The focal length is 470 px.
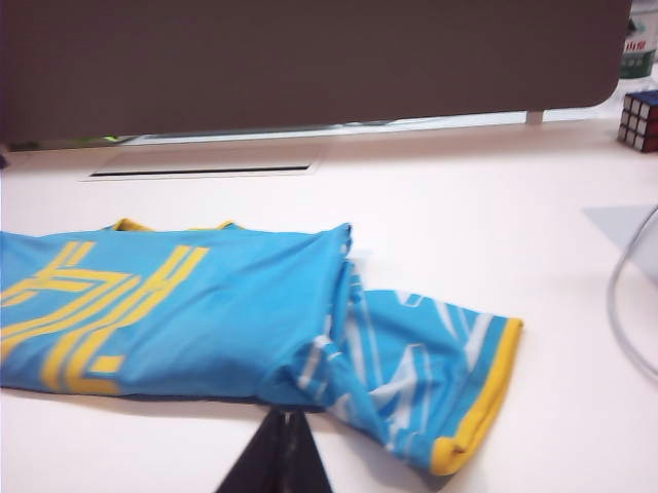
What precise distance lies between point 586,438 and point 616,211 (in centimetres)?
27.7

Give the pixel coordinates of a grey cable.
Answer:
(613, 298)

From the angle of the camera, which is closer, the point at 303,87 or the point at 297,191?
the point at 297,191

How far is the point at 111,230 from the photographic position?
55.3 cm

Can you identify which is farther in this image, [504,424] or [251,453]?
[504,424]

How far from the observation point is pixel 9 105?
860mm

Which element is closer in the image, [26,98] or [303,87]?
[303,87]

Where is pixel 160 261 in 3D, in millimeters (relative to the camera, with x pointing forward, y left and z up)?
(484, 180, -17)

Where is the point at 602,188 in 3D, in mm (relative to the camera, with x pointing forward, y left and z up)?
(505, -288, 61)

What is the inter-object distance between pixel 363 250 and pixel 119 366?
0.239 m

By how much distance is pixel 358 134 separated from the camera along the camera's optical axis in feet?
2.481

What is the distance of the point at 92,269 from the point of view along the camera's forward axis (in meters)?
0.489

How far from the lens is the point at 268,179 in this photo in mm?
650

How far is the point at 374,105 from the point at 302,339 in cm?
49.3

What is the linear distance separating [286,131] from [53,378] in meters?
0.559

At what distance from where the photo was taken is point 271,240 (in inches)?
18.18

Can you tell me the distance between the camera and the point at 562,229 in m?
0.449

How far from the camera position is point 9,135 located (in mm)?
905
